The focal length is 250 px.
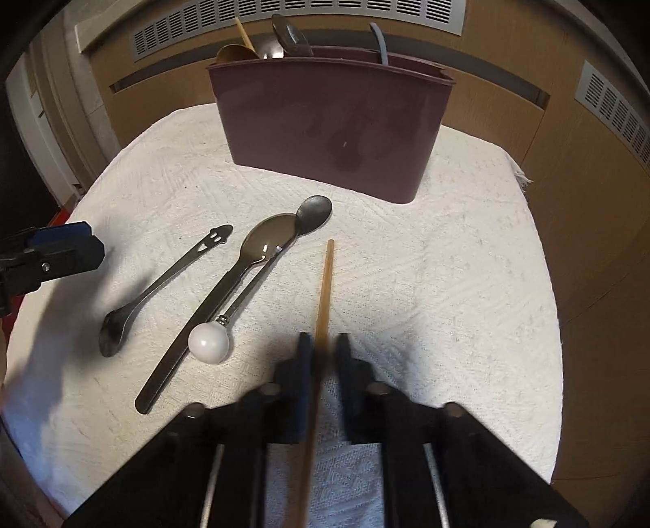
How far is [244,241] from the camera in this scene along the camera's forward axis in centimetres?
16.1

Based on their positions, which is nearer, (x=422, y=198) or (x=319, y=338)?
(x=319, y=338)

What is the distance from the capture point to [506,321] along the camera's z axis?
131 millimetres

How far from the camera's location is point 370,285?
0.480 ft

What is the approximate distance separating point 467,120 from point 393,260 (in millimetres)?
290

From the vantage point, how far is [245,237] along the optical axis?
16.7cm

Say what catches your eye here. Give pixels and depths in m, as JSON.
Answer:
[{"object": "smiley-handled spoon", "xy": [178, 266], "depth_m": 0.152}, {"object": "wooden chopstick", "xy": [325, 293], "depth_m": 0.144}, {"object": "maroon utensil caddy", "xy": [329, 122], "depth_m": 0.147}, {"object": "ball-ended spoon", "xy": [252, 284], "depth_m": 0.141}, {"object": "large steel spoon", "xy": [228, 284], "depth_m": 0.142}]

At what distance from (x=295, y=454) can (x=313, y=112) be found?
0.202 metres

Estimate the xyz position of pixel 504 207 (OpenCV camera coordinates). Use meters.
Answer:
(0.174, -0.066, 0.189)

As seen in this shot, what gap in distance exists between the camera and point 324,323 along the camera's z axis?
0.439ft

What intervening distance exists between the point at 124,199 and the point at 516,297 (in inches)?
14.67

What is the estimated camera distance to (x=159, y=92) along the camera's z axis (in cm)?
32.5

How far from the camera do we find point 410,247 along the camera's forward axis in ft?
0.531

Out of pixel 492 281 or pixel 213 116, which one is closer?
pixel 492 281

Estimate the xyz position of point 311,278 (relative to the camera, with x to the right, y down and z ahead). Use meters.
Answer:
(-0.007, 0.001, 0.149)

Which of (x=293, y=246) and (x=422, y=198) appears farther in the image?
(x=422, y=198)

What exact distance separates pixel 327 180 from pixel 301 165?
25 mm

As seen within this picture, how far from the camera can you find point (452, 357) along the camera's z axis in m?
0.121
